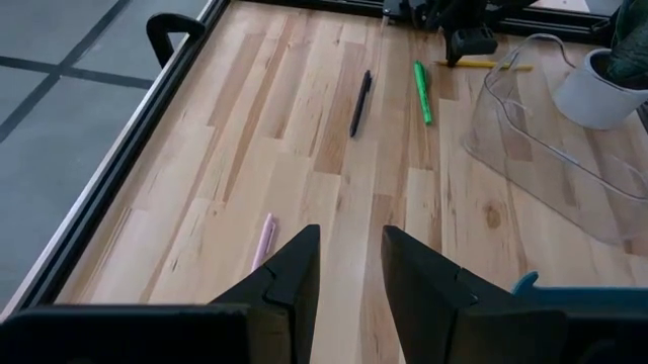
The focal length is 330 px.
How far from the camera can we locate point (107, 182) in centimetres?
40.3

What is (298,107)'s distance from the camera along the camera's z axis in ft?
1.65

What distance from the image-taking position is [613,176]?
1.494 feet

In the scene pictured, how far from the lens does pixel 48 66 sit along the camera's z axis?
1.88 meters

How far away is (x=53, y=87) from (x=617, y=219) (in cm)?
239.4

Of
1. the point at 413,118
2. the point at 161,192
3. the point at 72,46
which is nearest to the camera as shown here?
the point at 161,192

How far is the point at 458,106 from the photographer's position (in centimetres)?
51.8

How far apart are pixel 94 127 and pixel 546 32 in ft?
6.19

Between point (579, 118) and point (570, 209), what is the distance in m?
0.17

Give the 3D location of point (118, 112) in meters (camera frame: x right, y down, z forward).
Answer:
(-1.079, -0.377, 1.694)

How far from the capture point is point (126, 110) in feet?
5.59

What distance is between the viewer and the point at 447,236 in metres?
0.40

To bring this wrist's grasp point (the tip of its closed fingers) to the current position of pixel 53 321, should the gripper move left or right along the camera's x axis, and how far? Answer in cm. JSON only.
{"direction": "left", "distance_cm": 3.9}

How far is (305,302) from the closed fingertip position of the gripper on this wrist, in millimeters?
42

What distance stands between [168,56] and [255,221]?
15.36 inches

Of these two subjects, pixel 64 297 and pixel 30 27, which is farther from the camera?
pixel 30 27

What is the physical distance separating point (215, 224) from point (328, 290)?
15.7 centimetres

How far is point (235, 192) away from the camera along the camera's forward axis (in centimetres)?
41.9

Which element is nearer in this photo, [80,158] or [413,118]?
[413,118]

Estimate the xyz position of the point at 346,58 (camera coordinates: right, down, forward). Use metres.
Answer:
(0.036, -0.222, 0.574)

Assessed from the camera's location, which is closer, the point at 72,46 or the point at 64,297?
the point at 64,297

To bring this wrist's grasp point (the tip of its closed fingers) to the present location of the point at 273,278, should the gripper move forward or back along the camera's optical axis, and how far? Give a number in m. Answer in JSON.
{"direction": "back", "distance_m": 0.041}

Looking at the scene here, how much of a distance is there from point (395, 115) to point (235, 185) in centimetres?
25.9

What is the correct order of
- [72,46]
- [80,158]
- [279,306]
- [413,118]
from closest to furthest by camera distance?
[279,306], [413,118], [80,158], [72,46]

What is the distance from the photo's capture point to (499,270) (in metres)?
0.38

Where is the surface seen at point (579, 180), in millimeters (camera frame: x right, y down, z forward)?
(350, -6, 448)

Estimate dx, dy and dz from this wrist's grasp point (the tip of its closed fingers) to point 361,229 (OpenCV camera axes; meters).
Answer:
(0.033, 0.034, 0.289)
